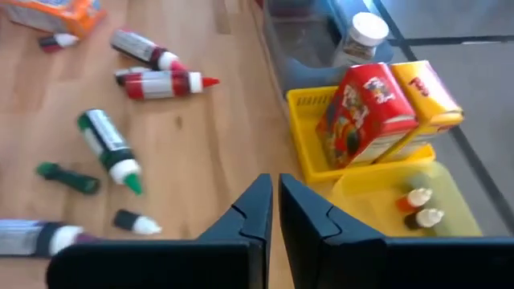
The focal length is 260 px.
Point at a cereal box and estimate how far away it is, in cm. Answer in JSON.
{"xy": [368, 120], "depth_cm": 24.2}
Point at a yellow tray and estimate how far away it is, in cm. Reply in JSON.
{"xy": [307, 99], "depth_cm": 33.0}
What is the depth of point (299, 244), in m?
0.08
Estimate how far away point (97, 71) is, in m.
0.37
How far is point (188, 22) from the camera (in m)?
0.44
